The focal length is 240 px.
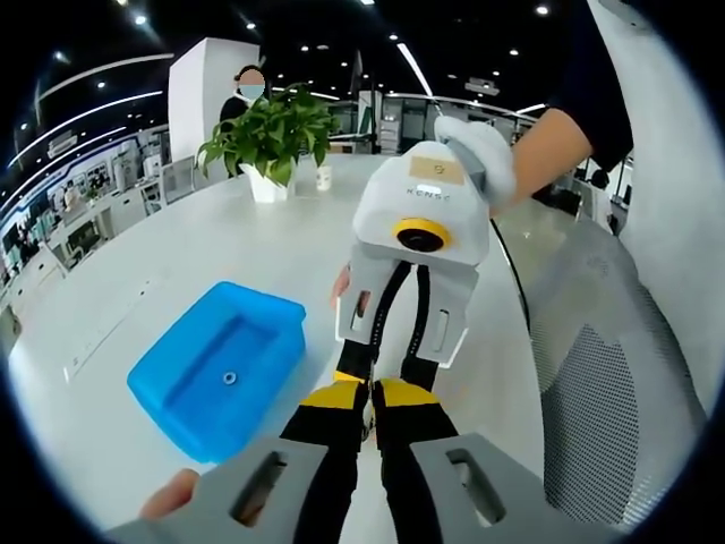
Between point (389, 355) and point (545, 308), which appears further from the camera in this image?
point (545, 308)

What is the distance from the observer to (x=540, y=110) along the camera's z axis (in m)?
3.549

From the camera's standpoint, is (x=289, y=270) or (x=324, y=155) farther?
(x=324, y=155)

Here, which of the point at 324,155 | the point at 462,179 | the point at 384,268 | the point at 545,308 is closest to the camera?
the point at 462,179

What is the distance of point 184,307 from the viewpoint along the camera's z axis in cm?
26.7

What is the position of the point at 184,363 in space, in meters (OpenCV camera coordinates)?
(-0.192, 0.095, 0.183)

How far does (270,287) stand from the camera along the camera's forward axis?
0.316m

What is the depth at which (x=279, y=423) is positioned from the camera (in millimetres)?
164

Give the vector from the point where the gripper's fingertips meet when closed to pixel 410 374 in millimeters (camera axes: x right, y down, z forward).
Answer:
(23, 5, 22)

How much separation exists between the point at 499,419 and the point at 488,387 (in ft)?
0.124

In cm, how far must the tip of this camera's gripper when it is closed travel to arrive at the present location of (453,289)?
7.5

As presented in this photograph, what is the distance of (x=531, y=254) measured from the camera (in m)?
2.137

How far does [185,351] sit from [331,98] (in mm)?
5814

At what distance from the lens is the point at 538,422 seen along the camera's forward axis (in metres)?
0.151

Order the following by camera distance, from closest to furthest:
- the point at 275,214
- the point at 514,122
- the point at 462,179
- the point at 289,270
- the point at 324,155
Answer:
the point at 462,179 → the point at 289,270 → the point at 275,214 → the point at 324,155 → the point at 514,122

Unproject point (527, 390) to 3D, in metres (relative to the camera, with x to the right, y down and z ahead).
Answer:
(0.164, 0.121, 0.183)

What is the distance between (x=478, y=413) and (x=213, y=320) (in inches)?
11.36

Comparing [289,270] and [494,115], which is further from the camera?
[494,115]

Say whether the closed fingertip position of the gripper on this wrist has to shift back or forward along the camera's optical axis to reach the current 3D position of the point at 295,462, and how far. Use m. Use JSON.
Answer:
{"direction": "back", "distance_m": 0.070}

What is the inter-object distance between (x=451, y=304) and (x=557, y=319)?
225mm

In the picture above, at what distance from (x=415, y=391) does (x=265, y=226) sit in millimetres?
495

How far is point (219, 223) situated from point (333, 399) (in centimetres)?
58.9

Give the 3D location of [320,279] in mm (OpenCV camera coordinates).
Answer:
(-67, 9, 336)

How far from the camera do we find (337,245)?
42.2 cm

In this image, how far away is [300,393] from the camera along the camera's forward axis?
191mm

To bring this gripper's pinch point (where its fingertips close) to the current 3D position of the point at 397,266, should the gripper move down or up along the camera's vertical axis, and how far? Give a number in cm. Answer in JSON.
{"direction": "up", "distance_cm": 6.2}

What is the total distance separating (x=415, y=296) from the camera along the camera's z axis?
30.9 centimetres
